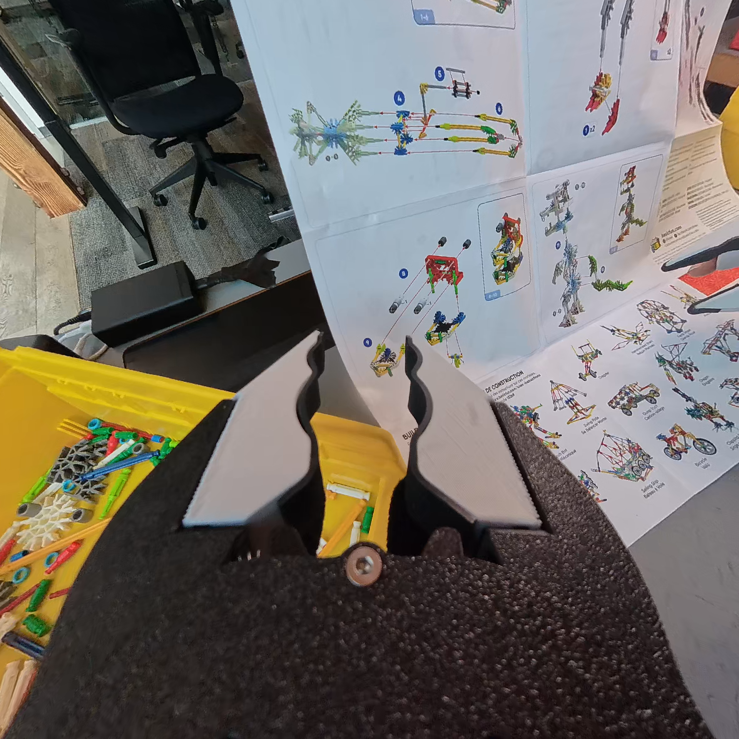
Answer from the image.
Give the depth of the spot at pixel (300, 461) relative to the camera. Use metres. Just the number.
0.075

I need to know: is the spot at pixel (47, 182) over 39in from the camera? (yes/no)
yes

